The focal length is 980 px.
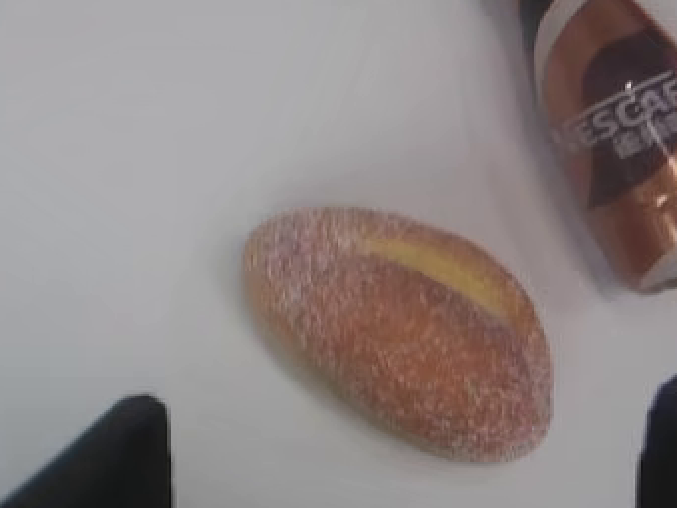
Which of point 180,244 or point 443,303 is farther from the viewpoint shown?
point 180,244

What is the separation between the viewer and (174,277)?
12.89 inches

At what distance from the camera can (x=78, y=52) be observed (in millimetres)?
333

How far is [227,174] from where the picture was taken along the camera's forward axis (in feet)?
1.109

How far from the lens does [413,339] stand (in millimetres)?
282

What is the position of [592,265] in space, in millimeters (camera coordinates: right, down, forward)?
(96, 5, 366)

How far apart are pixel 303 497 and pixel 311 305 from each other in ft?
0.245

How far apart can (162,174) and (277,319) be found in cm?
7.1

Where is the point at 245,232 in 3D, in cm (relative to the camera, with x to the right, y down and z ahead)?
(-3.2, -0.8, 33.6)

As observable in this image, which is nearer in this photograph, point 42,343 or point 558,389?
point 42,343

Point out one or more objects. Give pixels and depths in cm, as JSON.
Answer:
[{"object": "bread roll", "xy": [401, 329], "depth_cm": 28.2}]

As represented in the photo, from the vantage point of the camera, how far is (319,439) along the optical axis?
33.1cm

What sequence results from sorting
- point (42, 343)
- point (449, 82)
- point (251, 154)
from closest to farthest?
point (42, 343), point (251, 154), point (449, 82)

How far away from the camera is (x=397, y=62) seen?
360 mm

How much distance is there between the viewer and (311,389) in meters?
0.332

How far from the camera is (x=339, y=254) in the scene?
0.966 feet

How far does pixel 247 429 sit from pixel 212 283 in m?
0.049

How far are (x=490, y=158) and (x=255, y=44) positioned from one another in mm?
96
